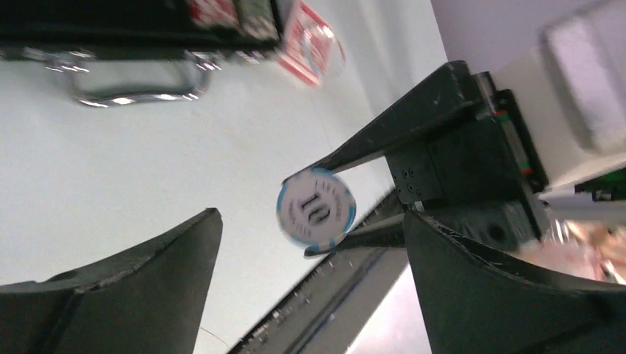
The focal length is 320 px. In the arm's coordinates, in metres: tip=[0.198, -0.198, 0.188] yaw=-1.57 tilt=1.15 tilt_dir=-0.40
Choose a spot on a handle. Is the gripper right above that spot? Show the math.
Handle: at (66, 64)
Where the gripper would land: (286, 215)
Offset right in the image ≈ -0.090 m
Offset up in the image ≈ 0.102 m
Image right, in the arm's axes = (cos(yaw), sin(yaw)) = (cos(-1.57), sin(-1.57)) = (0.001, -1.000)
Image up, in the arm's axes = (-sin(yaw), cos(yaw)) = (1.000, 0.001)
Move = offset right × image right + offset up × image up = -0.090 × (0.001, -1.000) + 0.102 × (1.000, 0.001) = (0.102, 0.090) m
Goal = tip + move = (0.198, -0.198) + (0.102, 0.090) = (0.300, -0.108) m
Length of the move = √(0.102² + 0.090²) = 0.136 m
Lined up (within 0.02 m)? 0.136 ≥ 0.02, so no
